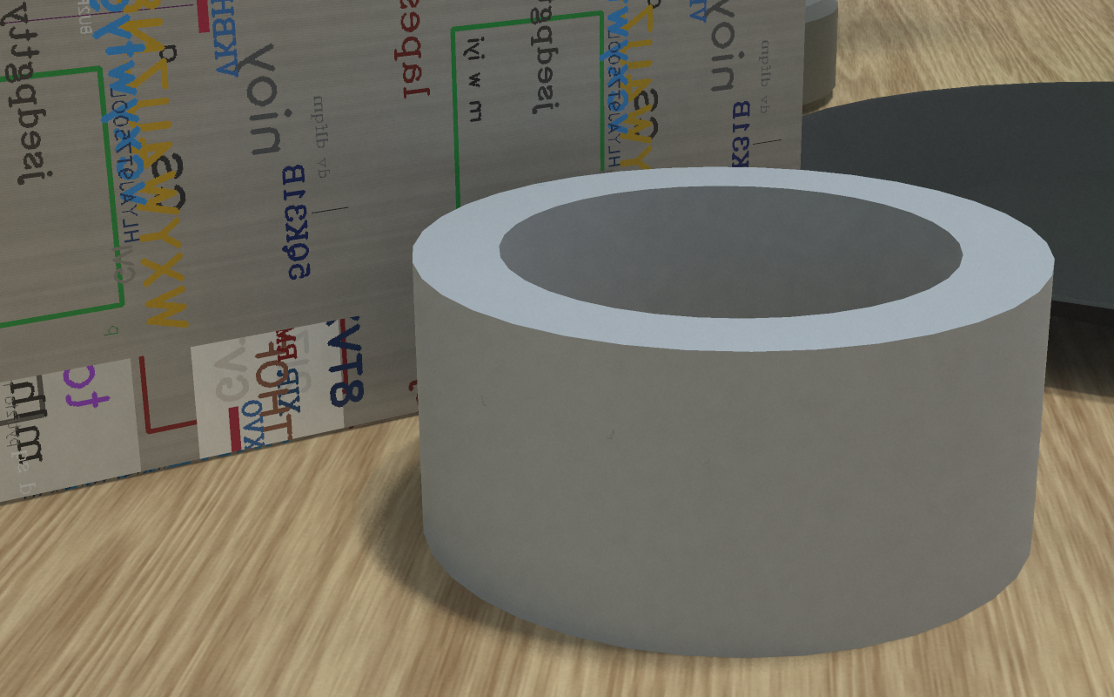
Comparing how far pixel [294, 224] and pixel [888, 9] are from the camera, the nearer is pixel [294, 224].
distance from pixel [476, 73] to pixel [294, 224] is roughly 4.5cm
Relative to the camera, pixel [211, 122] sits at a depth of 32.8cm.
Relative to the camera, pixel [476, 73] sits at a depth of 35.2cm.
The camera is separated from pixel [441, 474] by 29.7cm.
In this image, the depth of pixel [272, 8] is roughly 32.8cm.
